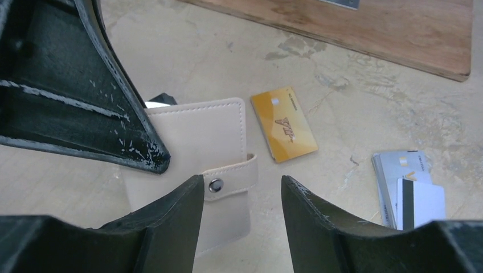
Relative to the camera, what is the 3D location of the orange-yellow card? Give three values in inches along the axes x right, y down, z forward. [1.8, -0.7, 12.0]
